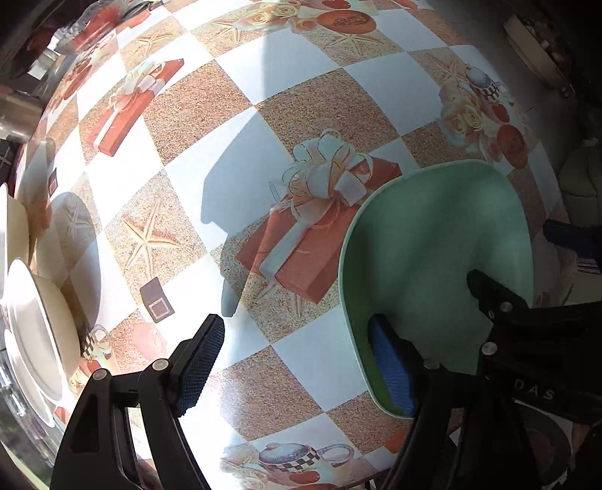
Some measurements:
The z-distance from the camera to pixel column 345, row 429 is 12.2 cm.
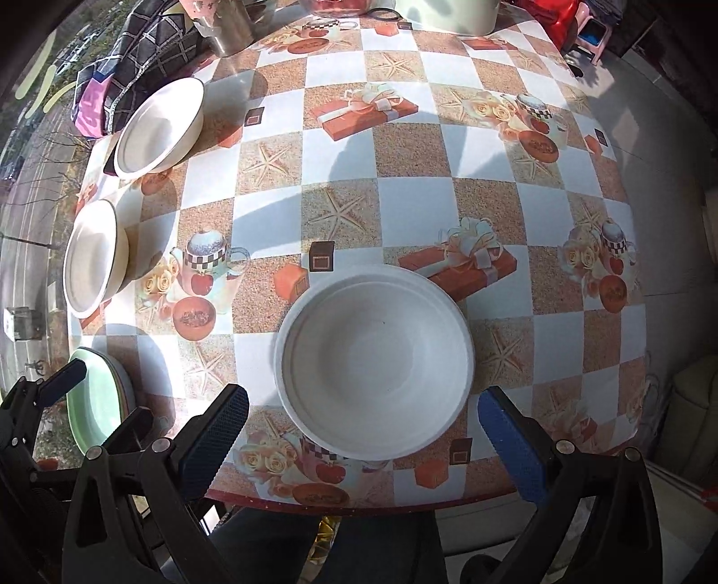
The z-distance from the camera to pixel column 298, row 392 is 17.1 cm.
